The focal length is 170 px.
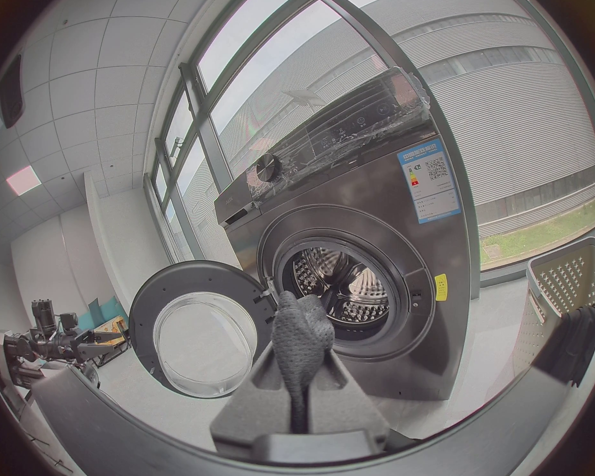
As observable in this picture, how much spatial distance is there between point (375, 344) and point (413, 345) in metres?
0.095

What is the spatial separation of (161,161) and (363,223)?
10.849 feet

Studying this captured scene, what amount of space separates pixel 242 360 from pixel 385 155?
24.59 inches

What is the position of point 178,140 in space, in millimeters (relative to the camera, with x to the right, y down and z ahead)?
(-1551, -1276, 1686)

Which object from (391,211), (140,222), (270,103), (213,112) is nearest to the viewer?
(391,211)

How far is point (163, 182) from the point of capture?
2.586 meters

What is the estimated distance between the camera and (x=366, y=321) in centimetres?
43.8

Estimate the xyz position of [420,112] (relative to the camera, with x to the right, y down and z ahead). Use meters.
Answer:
(0.167, -0.170, 0.158)

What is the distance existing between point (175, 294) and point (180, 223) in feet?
8.464

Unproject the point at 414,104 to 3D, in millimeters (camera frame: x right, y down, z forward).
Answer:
(160, -181, 157)

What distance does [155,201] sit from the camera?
2.934 metres

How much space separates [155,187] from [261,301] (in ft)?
13.890

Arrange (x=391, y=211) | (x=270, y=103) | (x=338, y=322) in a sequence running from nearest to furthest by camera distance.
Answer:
(x=391, y=211) < (x=338, y=322) < (x=270, y=103)

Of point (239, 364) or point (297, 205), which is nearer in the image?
point (297, 205)

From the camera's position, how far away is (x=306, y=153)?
27.6 cm

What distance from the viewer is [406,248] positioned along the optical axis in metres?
0.247

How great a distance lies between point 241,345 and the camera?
1.412 feet

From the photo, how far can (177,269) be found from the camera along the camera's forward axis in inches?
14.79

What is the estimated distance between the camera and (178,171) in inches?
81.12

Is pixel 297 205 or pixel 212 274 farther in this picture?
pixel 212 274

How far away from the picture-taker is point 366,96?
0.632 ft

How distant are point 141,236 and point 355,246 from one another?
4310mm

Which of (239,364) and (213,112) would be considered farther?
(213,112)
